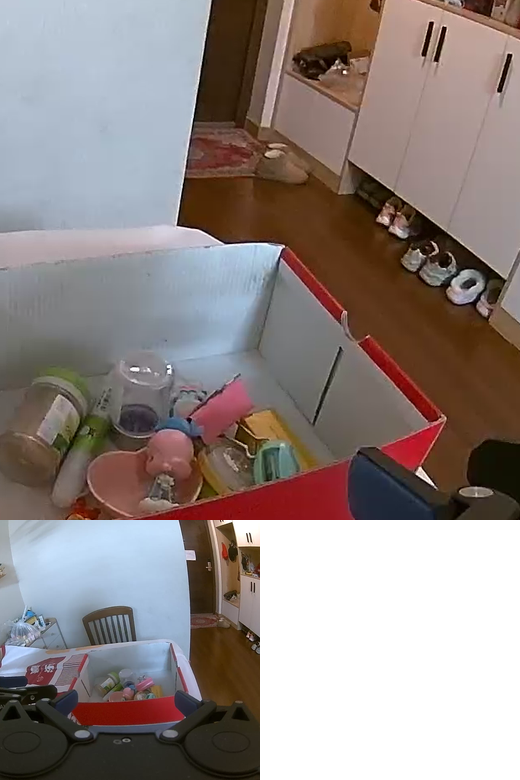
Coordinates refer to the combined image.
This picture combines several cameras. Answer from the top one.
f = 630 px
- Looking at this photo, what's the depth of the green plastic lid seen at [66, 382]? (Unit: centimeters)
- 40.5 centimeters
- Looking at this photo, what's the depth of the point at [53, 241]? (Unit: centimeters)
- 63.7 centimeters
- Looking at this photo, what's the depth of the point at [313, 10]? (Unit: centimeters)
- 296.1 centimeters
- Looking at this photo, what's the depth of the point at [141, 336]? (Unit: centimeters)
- 48.3 centimeters
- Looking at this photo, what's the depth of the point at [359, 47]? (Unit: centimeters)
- 295.8 centimeters
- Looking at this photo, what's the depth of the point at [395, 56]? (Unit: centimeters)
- 239.2 centimeters
